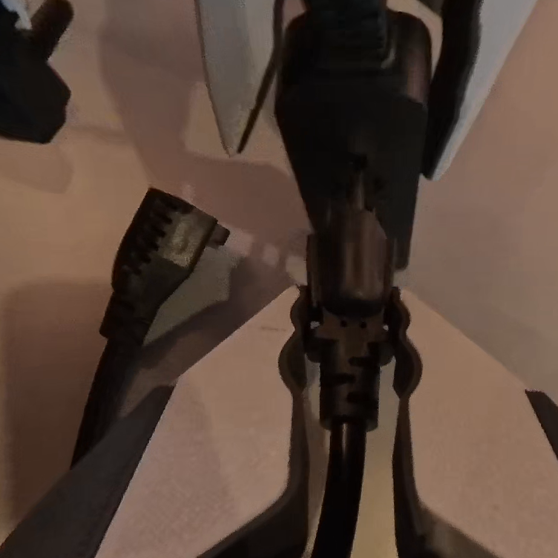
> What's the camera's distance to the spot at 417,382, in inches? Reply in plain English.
Maybe 4 in.
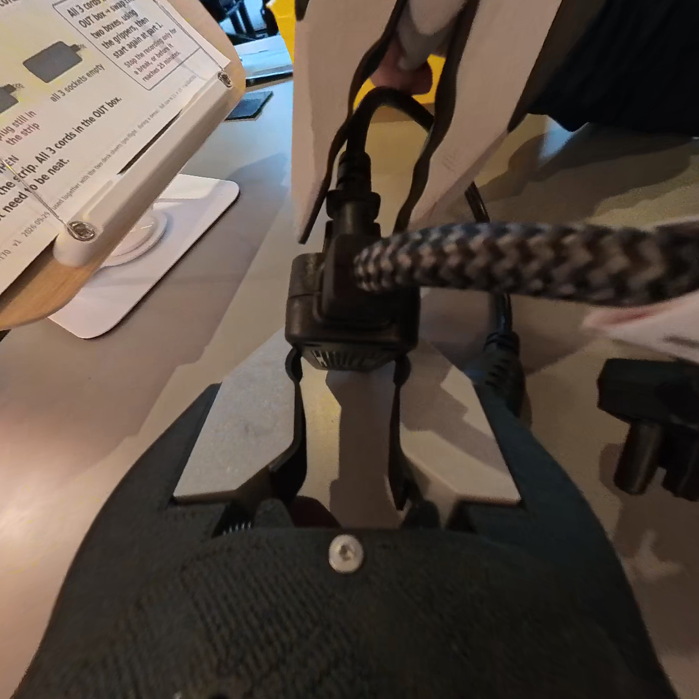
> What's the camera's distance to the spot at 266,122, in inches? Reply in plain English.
Maybe 16 in.
